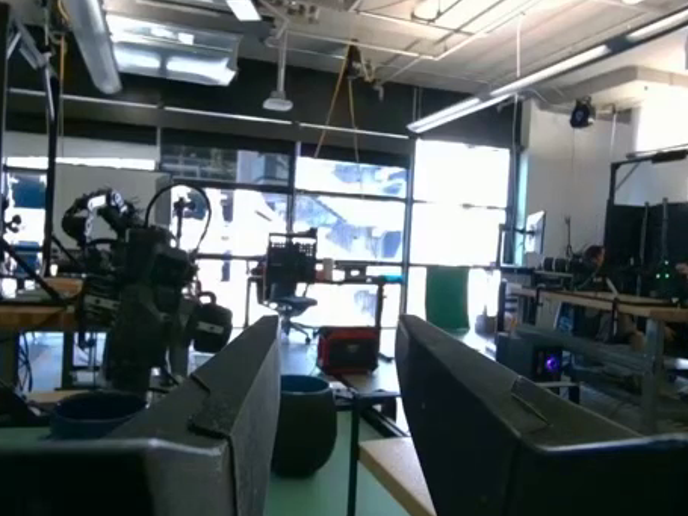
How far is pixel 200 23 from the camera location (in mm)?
3621

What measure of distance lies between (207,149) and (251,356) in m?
4.430

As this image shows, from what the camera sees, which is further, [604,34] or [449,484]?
[604,34]

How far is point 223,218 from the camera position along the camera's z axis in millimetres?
4241

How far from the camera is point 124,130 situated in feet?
13.445

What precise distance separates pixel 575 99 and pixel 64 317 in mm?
4688

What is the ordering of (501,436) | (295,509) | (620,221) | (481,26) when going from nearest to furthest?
1. (501,436)
2. (295,509)
3. (620,221)
4. (481,26)

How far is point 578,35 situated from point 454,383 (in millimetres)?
4408

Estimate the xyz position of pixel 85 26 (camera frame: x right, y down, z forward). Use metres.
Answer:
(-1.743, -1.561, 3.169)

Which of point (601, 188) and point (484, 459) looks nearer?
point (484, 459)

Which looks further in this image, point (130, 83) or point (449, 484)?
point (130, 83)

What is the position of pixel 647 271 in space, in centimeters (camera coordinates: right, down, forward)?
(156.0, 7.1, 264.4)

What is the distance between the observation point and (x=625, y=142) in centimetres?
473.8

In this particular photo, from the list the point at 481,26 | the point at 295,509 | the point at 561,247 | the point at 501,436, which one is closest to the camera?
the point at 501,436

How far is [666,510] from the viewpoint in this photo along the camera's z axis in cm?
4.0

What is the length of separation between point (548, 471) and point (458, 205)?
4897 millimetres

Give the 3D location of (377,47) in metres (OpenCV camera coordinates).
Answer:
(0.257, -1.671, 3.939)

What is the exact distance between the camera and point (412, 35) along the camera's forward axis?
3795 mm

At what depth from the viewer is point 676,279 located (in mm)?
2541

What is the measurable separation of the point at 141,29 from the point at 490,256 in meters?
3.632

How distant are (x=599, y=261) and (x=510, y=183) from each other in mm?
2136

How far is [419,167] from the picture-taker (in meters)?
4.725

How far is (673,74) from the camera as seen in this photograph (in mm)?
4372
